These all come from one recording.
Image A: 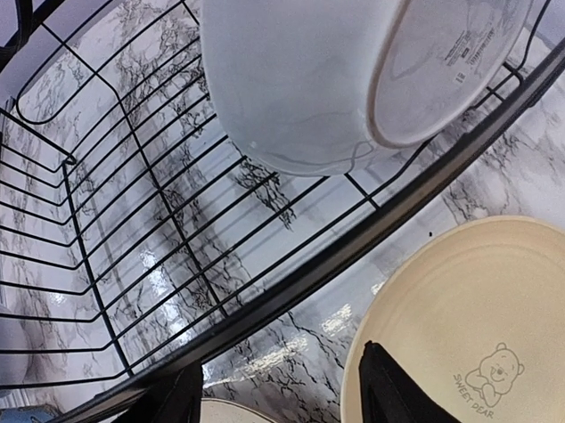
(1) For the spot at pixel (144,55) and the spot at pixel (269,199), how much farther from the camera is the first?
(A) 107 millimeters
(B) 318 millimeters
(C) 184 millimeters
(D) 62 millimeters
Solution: A
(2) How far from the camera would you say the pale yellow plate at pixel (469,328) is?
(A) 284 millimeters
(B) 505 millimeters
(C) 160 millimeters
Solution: C
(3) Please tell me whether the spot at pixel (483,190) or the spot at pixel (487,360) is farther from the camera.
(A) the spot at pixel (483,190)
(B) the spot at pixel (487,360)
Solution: A
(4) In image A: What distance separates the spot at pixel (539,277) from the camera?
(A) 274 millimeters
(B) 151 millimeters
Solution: B
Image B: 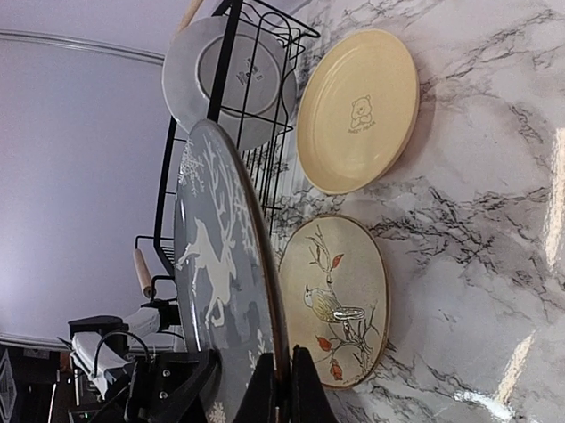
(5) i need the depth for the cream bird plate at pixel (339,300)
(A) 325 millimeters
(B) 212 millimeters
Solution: A
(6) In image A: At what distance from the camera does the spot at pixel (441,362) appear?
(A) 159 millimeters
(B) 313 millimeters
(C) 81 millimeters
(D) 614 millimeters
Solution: A
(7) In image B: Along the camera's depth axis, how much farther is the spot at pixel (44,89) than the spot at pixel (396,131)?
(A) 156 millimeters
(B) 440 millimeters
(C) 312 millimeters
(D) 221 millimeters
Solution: B
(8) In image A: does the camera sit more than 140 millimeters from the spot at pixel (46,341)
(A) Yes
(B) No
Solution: A
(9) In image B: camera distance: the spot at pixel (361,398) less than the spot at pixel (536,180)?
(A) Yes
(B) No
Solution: B
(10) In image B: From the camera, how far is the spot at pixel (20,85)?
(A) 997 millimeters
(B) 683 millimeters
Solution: B
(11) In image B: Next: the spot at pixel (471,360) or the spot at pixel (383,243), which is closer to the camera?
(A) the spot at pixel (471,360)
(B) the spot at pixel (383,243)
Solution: A
